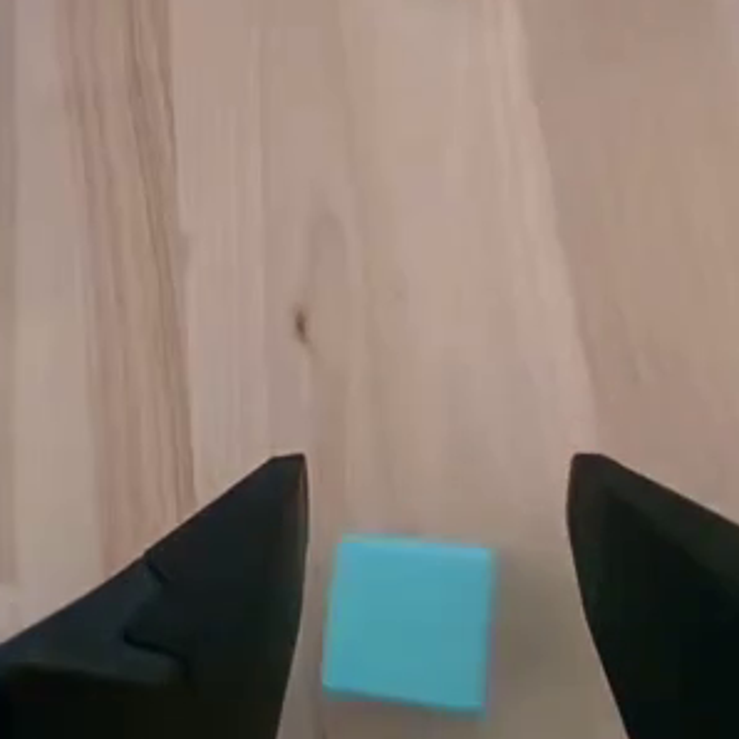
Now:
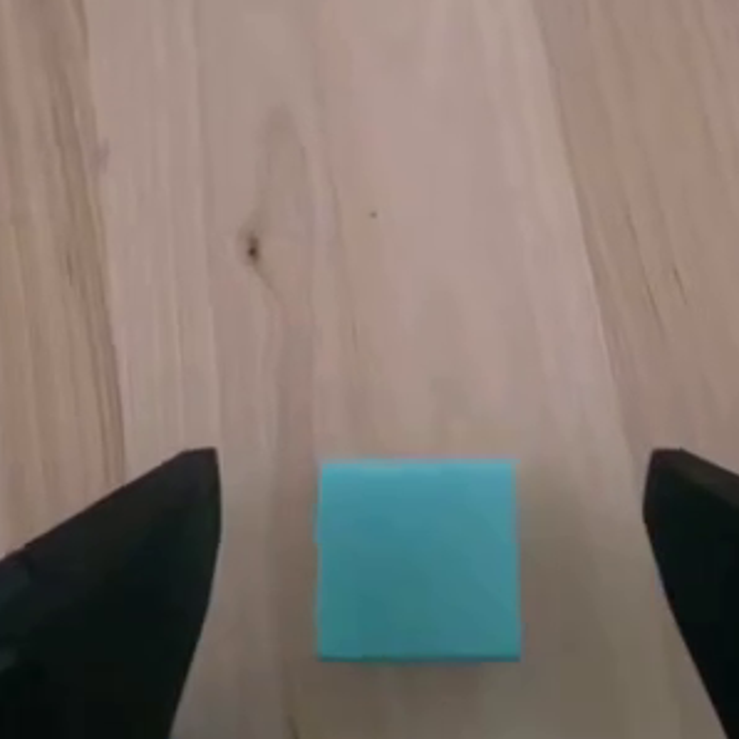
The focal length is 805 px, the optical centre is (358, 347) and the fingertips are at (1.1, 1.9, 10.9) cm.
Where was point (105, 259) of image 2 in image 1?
[184, 329]
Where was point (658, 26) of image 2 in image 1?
[648, 141]
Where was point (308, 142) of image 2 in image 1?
[349, 237]
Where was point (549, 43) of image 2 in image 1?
[552, 156]
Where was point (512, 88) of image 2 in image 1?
[519, 193]
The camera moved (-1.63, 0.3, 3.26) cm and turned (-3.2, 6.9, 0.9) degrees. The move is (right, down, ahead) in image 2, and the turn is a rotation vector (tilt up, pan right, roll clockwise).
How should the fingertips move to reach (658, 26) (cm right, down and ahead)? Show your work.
In image 1: (648, 141)
Lens distortion: small
Corrected for the turn = (648, 141) rotated by (3.2, -6.9, -0.9) degrees = (543, 97)
Shift in x = 543 - 658 = -115 px
Pixels from centre = 543 - 358 = 185 px
Depth = (focal length * move right - pixels from centre * move ahead) / shift = (805 * (-1.63) - 185 * 3.26) / (-115) = (-1312.15 - 603.1) / (-115) = -1915.25 / (-115) = 16.7 cm
Right of the camera = (x - centre x) * depth / focal length = (658 - 358) * 16.7 / 805 = 6.2 cm
Down from the camera = (y - centre y) * depth / focal length = (26 - 347) * 16.7 / 805 = -6.7 cm
Offset = (right, down, depth) - fingertips = (6.2, -6.7, 16.7) - (1.1, 1.9, 10.9) = (5.1, -8.6, 5.8) cm
Between the fingers? no
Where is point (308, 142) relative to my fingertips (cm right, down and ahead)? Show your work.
In image 1: (349, 237)
Lens distortion: small
Corrected for the turn = (349, 237) rotated by (3.2, -6.9, -0.9) degrees = (249, 190)
Shift in x = 249 - 308 = -59 px
Pixels from centre = 249 - 358 = -109 px
Depth = (focal length * move right - pixels from centre * move ahead) / shift = (805 * (-1.63) - (-109) * 3.26) / (-59) = (-1312.15 - (-355.34)) / (-59) = -956.81 / (-59) = 16.2 cm
Right of the camera = (x - centre x) * depth / focal length = (308 - 358) * 16.2 / 805 = -1.0 cm
Down from the camera = (y - centre y) * depth / focal length = (142 - 347) * 16.2 / 805 = -4.1 cm
Offset = (right, down, depth) - fingertips = (-1.0, -4.1, 16.2) - (1.1, 1.9, 10.9) = (-2.1, -6.0, 5.3) cm
Between the fingers? no
